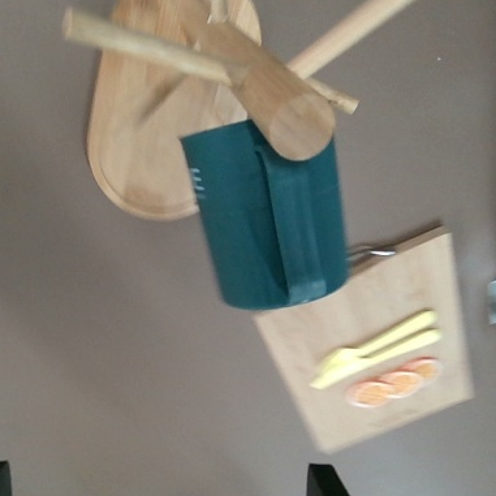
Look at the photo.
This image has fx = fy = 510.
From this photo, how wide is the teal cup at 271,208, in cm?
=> 5.8 cm
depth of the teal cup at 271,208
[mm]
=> 203 mm
